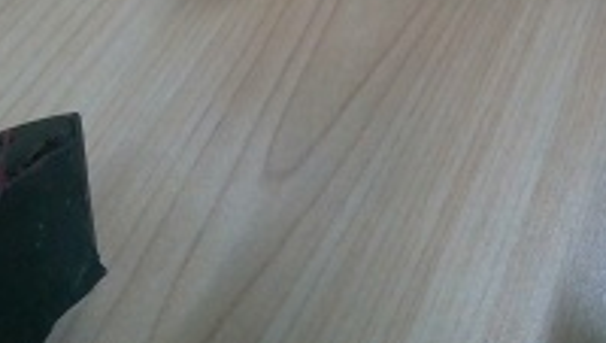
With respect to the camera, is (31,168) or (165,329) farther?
(165,329)

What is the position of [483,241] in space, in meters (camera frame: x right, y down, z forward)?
(0.033, 0.013, 0.120)

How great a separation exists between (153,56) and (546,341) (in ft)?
0.323

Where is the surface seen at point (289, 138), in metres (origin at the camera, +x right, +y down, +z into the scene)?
(-0.003, -0.007, 0.134)

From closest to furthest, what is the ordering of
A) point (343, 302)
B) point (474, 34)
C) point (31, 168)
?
1. point (31, 168)
2. point (343, 302)
3. point (474, 34)

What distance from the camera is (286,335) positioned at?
4.52 inches

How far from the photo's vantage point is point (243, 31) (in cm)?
14.8

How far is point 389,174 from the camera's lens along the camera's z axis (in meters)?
0.128

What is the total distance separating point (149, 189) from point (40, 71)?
1.62 inches

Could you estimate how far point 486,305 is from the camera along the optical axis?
114mm

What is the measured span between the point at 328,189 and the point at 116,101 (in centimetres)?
5.0

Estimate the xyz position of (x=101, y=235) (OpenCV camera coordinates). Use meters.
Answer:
(-0.037, 0.012, 0.126)

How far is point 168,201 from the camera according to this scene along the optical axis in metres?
0.129

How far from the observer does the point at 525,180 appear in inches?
4.92

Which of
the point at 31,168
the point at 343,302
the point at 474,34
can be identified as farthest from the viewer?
the point at 474,34

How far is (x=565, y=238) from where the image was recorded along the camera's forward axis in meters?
0.119

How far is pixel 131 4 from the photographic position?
6.09 inches

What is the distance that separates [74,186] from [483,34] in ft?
0.311

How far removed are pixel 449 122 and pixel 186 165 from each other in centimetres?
5.4

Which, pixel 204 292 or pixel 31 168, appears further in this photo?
pixel 204 292

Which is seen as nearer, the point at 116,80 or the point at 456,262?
the point at 456,262

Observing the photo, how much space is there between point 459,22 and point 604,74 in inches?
1.31

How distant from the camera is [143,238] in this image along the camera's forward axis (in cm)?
12.6
